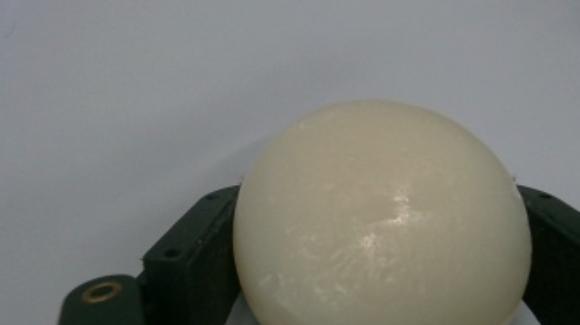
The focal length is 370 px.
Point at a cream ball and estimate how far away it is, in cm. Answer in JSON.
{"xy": [381, 239], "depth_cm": 6.7}
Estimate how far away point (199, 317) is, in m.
0.068
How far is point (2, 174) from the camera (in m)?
0.113
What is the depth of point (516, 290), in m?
0.070
